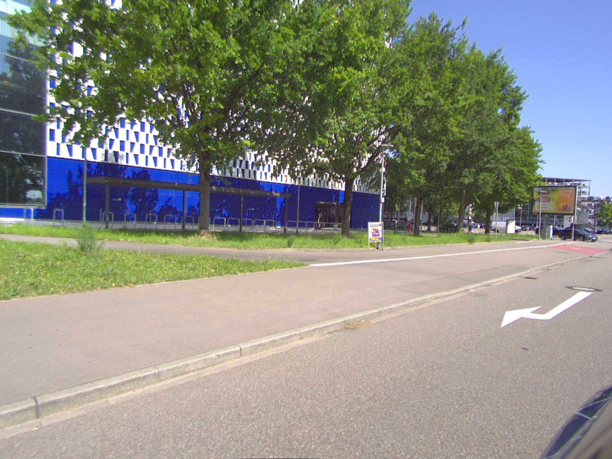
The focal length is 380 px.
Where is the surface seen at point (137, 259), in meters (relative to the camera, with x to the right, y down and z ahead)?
(-3.93, 0.66, 8.64)

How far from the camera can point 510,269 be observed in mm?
13144

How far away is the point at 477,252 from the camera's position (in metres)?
19.0

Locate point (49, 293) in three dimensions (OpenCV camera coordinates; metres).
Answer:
(-4.02, 0.97, 5.71)

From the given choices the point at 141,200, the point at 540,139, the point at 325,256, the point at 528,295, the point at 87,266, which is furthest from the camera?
the point at 540,139

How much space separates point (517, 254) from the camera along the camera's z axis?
19.3 metres

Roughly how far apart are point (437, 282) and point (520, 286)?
2423 millimetres

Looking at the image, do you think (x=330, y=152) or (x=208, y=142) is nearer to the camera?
(x=208, y=142)

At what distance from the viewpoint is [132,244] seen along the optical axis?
38.4ft

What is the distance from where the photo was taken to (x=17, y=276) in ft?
20.0

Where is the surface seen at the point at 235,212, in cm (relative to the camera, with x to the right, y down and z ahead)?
(-631, -141, 3321)

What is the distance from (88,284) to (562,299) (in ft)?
30.9

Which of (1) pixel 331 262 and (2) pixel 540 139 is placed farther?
(2) pixel 540 139

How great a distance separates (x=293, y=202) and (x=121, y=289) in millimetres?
33244

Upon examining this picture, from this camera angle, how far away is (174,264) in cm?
872

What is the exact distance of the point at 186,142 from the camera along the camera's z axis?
14647mm

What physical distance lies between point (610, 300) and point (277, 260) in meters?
7.43

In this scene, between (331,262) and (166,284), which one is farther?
(331,262)

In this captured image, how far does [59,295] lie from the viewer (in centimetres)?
574

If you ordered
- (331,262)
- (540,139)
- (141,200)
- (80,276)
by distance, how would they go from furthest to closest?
(540,139) → (141,200) → (331,262) → (80,276)

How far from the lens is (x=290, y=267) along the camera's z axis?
32.1 ft

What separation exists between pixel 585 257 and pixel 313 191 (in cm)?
2577

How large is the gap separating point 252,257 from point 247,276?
6.68 feet
